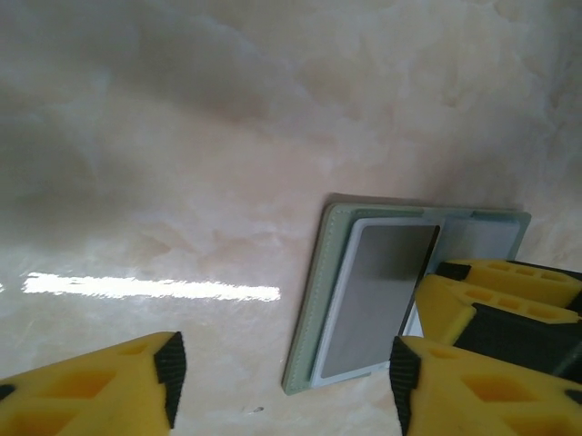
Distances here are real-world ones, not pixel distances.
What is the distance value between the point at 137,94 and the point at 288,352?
13.3cm

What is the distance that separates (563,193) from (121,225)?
279 millimetres

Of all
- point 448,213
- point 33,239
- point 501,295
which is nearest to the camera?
point 33,239

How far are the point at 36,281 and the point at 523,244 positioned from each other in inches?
10.96

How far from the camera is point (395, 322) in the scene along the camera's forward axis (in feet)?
0.647

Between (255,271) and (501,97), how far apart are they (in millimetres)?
152

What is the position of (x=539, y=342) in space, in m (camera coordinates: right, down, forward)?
(0.091, 0.043, 0.126)

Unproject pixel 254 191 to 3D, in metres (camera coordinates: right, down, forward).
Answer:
(-0.012, -0.011, 0.136)

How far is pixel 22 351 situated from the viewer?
0.387ft

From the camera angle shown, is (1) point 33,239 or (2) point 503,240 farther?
(2) point 503,240

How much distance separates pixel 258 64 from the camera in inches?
4.70

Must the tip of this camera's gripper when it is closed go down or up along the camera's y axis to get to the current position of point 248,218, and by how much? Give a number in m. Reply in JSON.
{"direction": "up", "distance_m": 0.035}

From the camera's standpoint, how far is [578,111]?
21.7cm

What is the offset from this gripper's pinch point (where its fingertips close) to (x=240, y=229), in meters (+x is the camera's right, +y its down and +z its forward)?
(-0.018, -0.031, 0.045)

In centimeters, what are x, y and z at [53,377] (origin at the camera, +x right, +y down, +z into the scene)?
(-4.4, 3.0, 6.7)

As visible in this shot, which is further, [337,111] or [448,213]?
[448,213]

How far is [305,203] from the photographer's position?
5.86 inches

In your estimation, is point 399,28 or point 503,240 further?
point 503,240

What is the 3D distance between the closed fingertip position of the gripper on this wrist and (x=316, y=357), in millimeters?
92

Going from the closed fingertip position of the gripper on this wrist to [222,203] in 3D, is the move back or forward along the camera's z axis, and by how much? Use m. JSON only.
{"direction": "forward", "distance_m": 0.038}

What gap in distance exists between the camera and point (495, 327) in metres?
0.136

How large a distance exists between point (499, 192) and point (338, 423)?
0.564ft

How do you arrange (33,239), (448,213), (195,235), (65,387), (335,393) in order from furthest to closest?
(335,393) > (448,213) > (195,235) > (33,239) > (65,387)

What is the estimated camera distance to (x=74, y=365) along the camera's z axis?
2.81 inches

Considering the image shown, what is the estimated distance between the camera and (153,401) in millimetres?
74

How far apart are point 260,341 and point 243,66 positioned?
0.117m

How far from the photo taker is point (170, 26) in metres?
0.104
